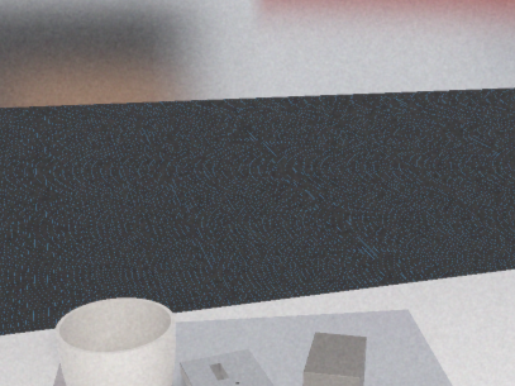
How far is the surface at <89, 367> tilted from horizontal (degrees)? 88
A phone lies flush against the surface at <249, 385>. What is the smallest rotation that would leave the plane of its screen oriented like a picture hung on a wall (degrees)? 90
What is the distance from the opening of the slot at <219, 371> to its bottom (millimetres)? 14
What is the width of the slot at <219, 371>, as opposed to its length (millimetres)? 14
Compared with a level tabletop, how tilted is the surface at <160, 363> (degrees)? 87
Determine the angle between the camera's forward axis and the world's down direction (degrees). 71
